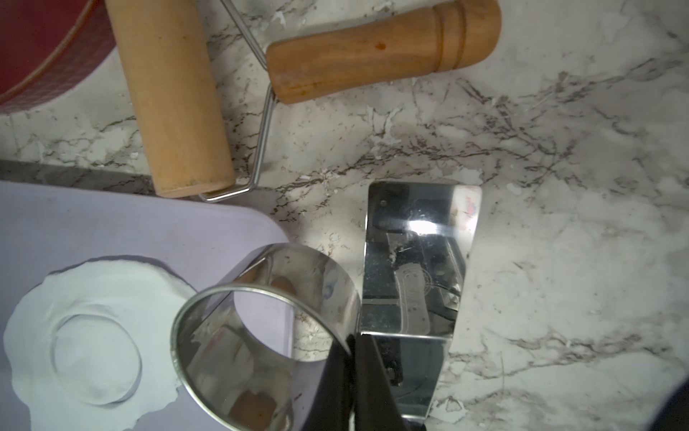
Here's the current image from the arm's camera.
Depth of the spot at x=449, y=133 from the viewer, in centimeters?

Maybe 14.6cm.

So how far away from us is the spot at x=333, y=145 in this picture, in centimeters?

It's roughly 15.0cm from the lens.

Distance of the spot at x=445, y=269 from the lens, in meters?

Around 0.149m.

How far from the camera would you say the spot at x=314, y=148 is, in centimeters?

Close to 15.0cm.

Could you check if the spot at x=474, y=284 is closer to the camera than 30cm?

Yes

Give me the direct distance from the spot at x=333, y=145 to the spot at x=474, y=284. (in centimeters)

Looks like 12.4cm.

